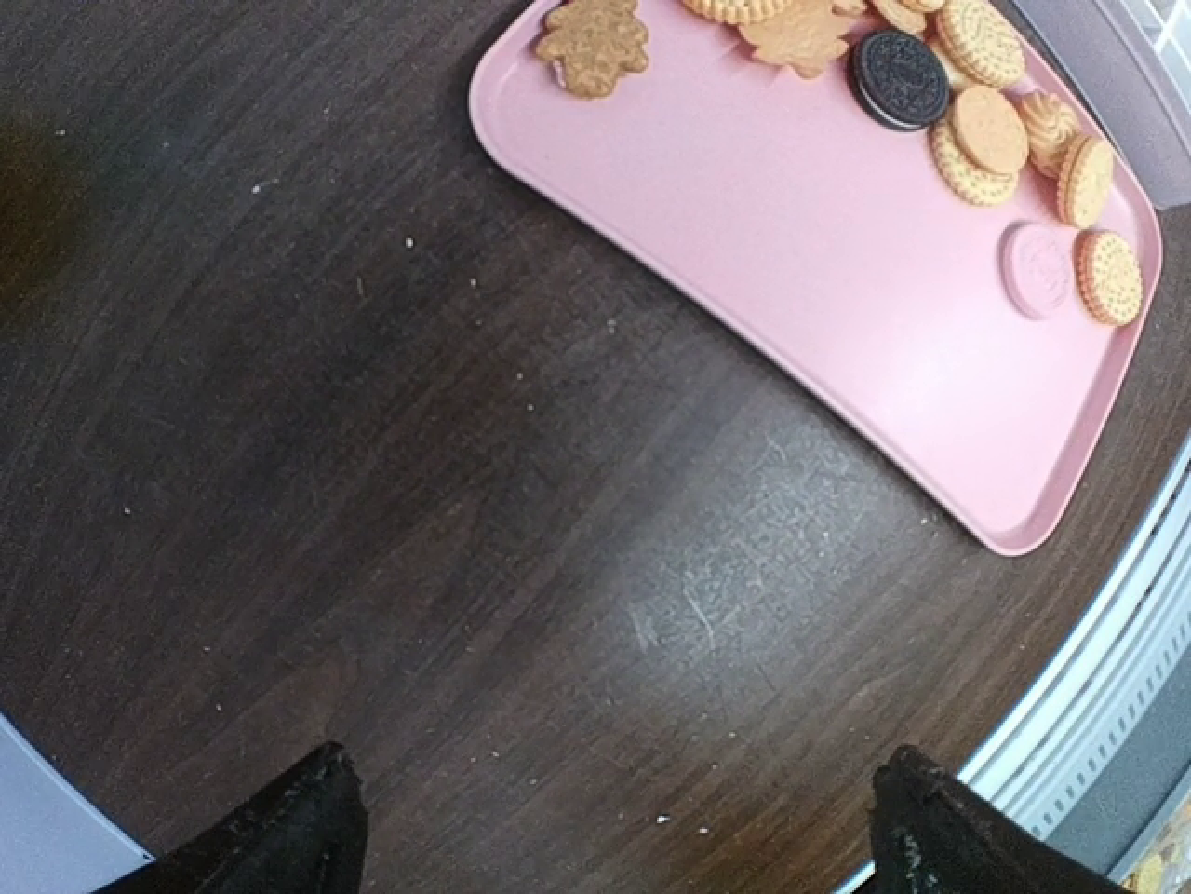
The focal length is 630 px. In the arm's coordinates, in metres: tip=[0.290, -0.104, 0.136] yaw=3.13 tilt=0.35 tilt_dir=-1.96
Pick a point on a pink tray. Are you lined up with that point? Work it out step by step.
Pink tray: pixel (808, 222)
Spot straight below the gripper: (569, 580)
Error right in the picture ≈ 0.088 m
Error up in the picture ≈ 0.132 m
Picture right, in the arm's axes = (cos(yaw), sin(yaw)) = (cos(3.13), sin(3.13)) = (-1.000, 0.012)
Picture up, in the arm's axes = (-sin(yaw), cos(yaw)) = (-0.012, -1.000)
Move = error right · picture right + error up · picture up = 0.088 · (-1.000, 0.012) + 0.132 · (-0.012, -1.000) = (-0.090, -0.131) m
New position = tip + move = (0.290, -0.104) + (-0.090, -0.131) = (0.200, -0.235) m
Distance to move = √((-0.090)² + (-0.131)²) = 0.159 m
Lined up (within 0.02 m)? 0.159 ≥ 0.02, so no
